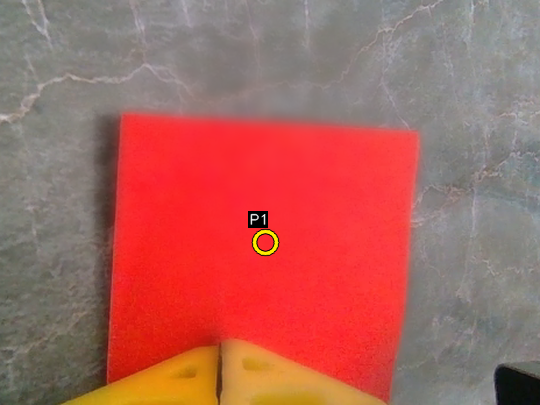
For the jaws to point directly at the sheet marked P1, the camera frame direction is up.
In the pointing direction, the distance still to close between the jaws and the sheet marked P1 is 0.014 meters.
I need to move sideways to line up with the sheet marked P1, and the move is 0.008 meters right.
